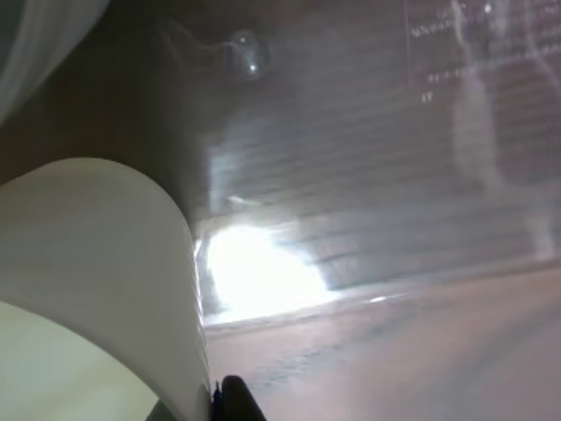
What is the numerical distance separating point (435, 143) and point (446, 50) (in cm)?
2.4

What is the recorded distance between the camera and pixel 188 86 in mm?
132

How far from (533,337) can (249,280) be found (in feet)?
0.310

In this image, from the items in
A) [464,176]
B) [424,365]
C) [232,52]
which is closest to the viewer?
[232,52]

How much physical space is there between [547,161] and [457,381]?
7.8 centimetres

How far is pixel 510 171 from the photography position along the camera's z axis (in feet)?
0.497

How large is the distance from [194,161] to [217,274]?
37mm

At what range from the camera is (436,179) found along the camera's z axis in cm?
15.0

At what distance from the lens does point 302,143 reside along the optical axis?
14.2 centimetres

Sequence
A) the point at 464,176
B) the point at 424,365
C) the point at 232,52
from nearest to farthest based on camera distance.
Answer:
the point at 232,52 < the point at 464,176 < the point at 424,365

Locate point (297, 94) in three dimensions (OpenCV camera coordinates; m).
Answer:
(0.004, -0.030, 0.137)

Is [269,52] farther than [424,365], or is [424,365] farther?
[424,365]

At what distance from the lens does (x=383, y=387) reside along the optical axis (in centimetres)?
17.9

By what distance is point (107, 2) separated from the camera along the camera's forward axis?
0.121 m

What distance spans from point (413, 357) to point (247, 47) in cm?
11.3

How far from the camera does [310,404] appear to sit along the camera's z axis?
0.180 meters

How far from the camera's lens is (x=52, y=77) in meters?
0.128

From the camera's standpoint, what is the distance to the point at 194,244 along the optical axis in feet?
0.495

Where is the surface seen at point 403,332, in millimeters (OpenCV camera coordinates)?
(39, 39, 171)

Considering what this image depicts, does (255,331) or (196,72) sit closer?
(196,72)

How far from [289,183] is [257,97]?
0.026 metres

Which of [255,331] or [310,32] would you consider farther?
[255,331]

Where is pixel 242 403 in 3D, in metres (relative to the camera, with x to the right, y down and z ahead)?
(-0.006, 0.031, 0.080)
